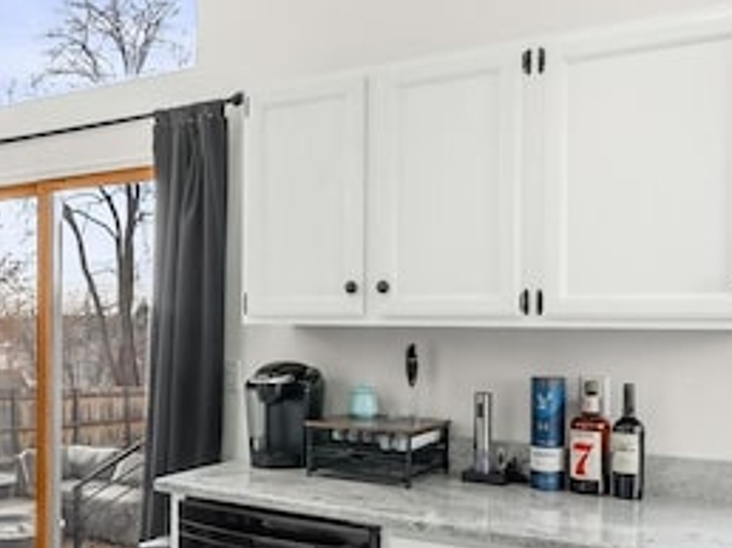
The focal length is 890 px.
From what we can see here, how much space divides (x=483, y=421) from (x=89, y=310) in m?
1.91

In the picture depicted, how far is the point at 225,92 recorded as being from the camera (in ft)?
10.9

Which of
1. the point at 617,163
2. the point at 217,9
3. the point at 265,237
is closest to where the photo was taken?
the point at 617,163

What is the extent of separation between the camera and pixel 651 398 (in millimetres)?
2608

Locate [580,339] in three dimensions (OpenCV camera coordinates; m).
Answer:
(0.61, 0.20, 2.68)

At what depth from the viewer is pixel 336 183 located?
270 centimetres

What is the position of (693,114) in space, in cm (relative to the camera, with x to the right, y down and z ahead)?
(77, -38, 229)

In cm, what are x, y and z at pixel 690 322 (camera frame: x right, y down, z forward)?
(77, 12, 228)

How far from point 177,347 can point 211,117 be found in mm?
843

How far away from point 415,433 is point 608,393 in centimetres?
57

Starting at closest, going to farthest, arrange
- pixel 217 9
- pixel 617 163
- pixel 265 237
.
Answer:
pixel 617 163, pixel 265 237, pixel 217 9

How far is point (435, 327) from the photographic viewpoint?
283cm

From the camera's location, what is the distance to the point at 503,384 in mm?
2776

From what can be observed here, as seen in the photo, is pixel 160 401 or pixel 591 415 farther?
pixel 160 401

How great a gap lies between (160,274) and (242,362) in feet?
1.47

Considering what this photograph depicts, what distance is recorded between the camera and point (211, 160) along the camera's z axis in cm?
317

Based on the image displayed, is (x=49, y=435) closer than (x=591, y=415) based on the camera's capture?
No

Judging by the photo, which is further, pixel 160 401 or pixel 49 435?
pixel 49 435

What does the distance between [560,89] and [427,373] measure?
3.21 ft

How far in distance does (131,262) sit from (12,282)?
74cm

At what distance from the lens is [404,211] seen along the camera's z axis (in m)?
2.60

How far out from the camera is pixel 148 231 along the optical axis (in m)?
3.63

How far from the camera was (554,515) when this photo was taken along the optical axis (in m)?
2.24
